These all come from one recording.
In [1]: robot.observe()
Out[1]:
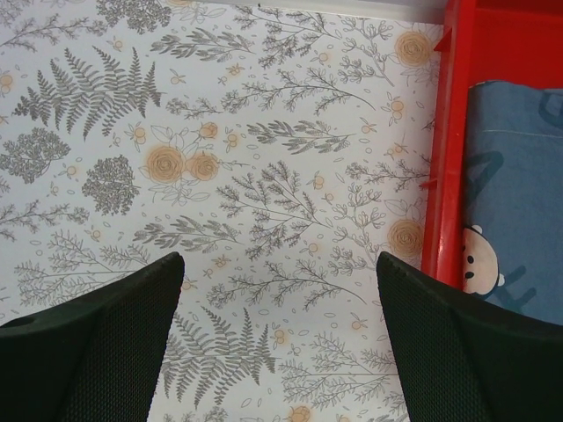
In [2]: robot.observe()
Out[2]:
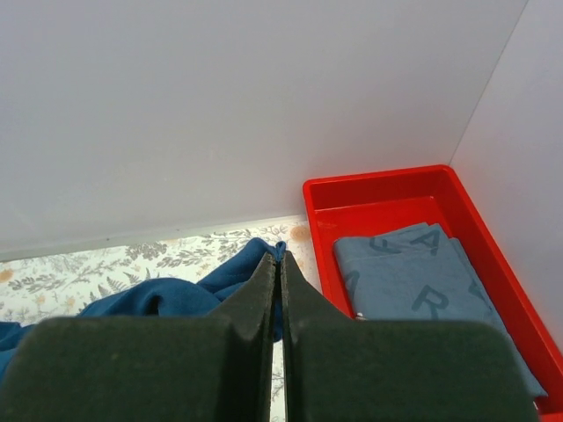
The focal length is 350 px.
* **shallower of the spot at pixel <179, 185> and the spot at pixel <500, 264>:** The spot at pixel <500, 264>
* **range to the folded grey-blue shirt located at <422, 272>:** 58.5 cm
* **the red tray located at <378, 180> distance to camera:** 66.4 cm
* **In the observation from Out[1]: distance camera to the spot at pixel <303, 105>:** 36.2 cm
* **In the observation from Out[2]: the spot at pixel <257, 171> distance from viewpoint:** 62.4 cm
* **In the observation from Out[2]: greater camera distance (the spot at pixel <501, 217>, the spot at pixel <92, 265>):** The spot at pixel <92, 265>
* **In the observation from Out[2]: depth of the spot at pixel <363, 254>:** 60.2 cm
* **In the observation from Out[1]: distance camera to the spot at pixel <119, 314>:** 9.1 cm
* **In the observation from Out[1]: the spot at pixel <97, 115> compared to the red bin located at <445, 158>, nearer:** The red bin located at <445, 158>
